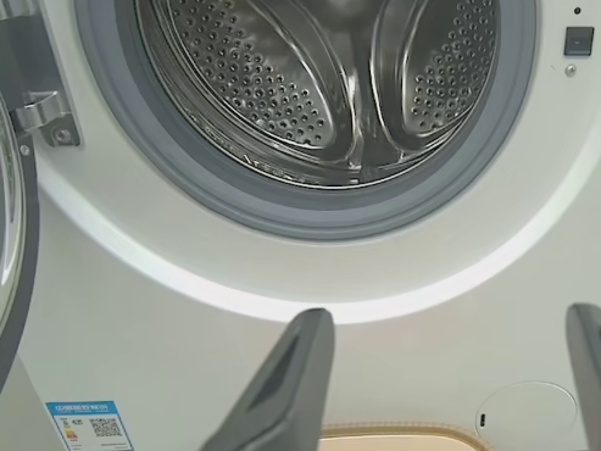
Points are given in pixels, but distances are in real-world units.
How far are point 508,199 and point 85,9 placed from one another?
33.9 cm

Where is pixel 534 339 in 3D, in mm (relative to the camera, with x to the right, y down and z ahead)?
(217, 107, 524)

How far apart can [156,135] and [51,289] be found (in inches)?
6.59

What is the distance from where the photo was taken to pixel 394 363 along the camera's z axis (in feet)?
1.815

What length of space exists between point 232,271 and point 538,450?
373 millimetres

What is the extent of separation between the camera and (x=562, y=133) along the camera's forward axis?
0.443 meters

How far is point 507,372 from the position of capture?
54.6cm

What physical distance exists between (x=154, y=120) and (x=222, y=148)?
0.195ft

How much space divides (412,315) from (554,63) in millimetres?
243

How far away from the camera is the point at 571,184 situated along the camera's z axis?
17.77 inches

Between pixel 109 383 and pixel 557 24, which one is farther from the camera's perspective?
pixel 109 383

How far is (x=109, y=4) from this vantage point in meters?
0.451

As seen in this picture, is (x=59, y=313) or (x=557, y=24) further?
(x=59, y=313)

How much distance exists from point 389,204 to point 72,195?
0.248 meters

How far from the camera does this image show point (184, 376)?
58.2 cm

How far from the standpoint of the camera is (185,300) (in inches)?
21.15

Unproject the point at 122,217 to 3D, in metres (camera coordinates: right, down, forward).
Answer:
(-0.139, -0.005, 0.527)

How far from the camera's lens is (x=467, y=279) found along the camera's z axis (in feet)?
1.643

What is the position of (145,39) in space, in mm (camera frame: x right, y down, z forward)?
(-109, -136, 480)

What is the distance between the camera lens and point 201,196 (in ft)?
1.666
